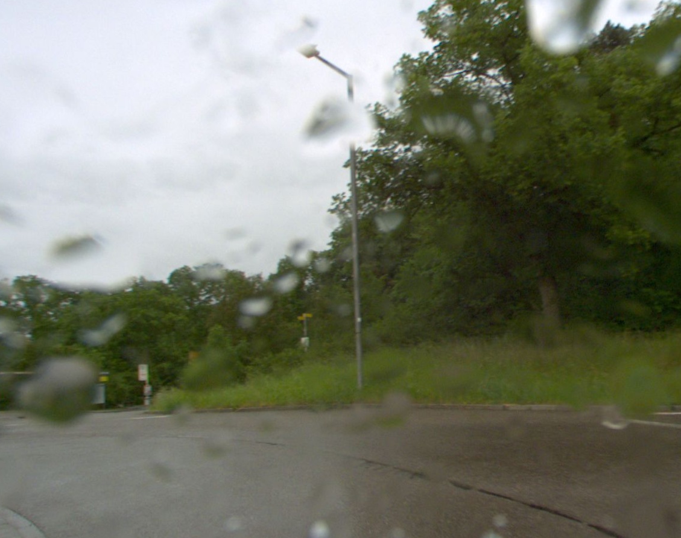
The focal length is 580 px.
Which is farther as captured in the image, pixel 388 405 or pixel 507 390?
pixel 388 405

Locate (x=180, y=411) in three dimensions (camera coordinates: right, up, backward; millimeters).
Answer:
(-4328, -4014, -17581)

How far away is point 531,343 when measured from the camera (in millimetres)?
15463

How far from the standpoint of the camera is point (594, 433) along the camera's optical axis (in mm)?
7555

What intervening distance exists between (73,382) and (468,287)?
36.3 m

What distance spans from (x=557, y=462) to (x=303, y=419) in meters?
6.90

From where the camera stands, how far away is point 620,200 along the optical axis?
45.8 ft

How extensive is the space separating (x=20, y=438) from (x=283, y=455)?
7.32 m

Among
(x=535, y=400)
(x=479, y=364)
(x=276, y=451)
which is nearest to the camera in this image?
(x=276, y=451)

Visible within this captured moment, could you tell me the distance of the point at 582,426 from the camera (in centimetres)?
810

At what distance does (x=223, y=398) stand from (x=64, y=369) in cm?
4443

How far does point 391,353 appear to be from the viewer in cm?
1867

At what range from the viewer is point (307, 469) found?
726cm

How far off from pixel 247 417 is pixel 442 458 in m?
7.22

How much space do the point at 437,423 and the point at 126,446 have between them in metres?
5.22

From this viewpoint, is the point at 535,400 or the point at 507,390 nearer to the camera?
the point at 535,400

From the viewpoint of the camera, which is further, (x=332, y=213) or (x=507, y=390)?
(x=332, y=213)

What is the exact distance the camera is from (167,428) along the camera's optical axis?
12896 millimetres

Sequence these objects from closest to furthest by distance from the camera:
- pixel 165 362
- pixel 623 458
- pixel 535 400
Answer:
1. pixel 623 458
2. pixel 535 400
3. pixel 165 362

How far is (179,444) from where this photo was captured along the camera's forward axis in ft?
33.6

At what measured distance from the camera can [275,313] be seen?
3259 cm

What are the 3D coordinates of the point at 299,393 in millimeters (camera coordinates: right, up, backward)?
(-933, -3145, -15238)

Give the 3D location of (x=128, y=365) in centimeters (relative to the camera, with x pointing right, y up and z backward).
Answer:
(-2316, -1123, -7302)
